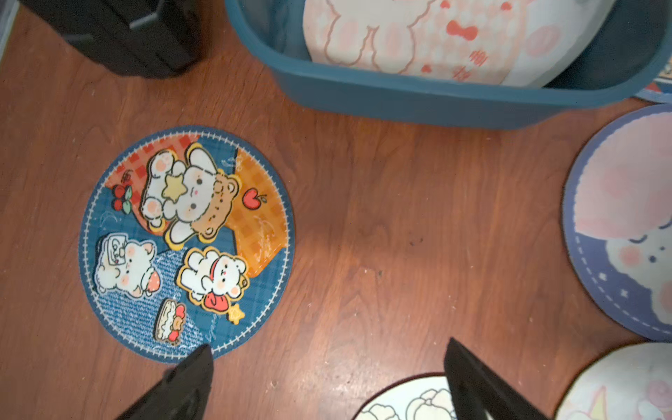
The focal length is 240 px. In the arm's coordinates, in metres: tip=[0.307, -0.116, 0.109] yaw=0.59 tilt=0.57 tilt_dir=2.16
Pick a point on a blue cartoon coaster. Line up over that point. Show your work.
Blue cartoon coaster: at (187, 233)
Spot straight below the gripper: (331, 293)
Offset right in the image ≈ -0.122 m
Offset up in the image ≈ 0.047 m
Image right, in the arm's axes = (cos(yaw), sin(yaw)) = (cos(0.59), sin(0.59)) = (0.831, 0.556)
Image up, in the arm's axes = (-sin(yaw), cos(yaw)) = (-0.556, 0.831)
Move = offset right * image right + offset up * image up = -0.122 * (0.831, 0.556) + 0.047 * (-0.556, 0.831) = (-0.128, -0.029) m
New position = tip + move = (0.307, -0.116) + (-0.128, -0.029) = (0.179, -0.145) m
Length of the move = sqrt((-0.128)^2 + (-0.029)^2) = 0.131 m
Lined up before moving (within 0.02 m)? 0.131 >= 0.02, so no
